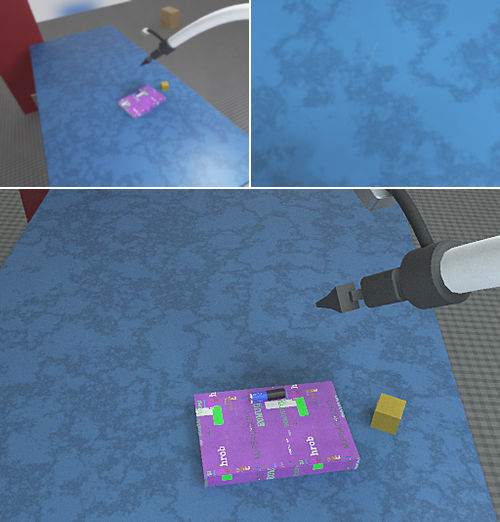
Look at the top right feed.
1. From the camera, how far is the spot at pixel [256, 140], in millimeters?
306 millimeters
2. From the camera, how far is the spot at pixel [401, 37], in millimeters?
327 millimeters
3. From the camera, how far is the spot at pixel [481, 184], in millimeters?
290 millimeters
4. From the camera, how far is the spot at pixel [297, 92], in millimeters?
317 millimeters
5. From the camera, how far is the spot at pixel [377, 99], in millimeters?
312 millimeters
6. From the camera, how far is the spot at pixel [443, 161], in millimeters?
296 millimeters
